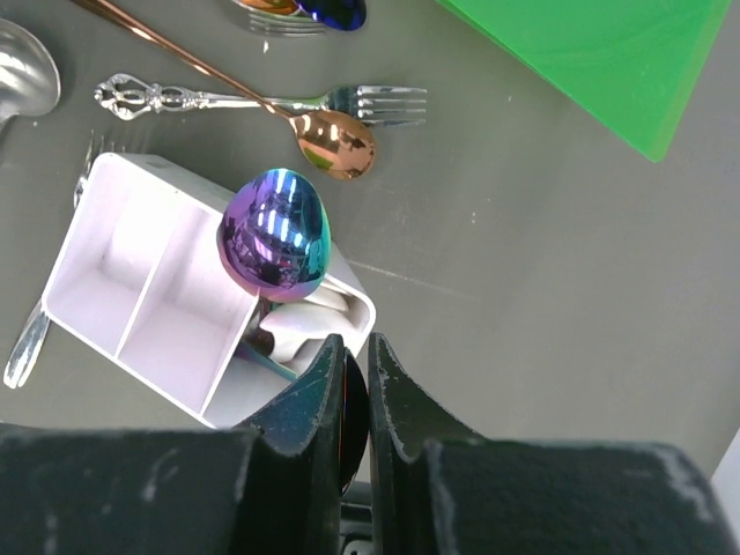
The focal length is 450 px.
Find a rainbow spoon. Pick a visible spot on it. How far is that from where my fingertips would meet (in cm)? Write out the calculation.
Where the fingertips would meet: pixel (358, 343), depth ~ 14.9 cm
Rainbow spoon: pixel (275, 235), depth ~ 16.2 cm
Forward = object depth - fingertip depth = 16.2 - 14.9 = 1.3 cm
Right of the fingertips ~ -3.0 cm
Down from the fingertips ~ -3.7 cm
Straight-line distance = sqrt(forward**2 + right**2 + down**2) = sqrt(1.3**2 + (-3.0)**2 + (-3.7)**2) = 4.9 cm
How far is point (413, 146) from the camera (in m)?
0.316
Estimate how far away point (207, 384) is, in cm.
24.1
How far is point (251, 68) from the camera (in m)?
0.286
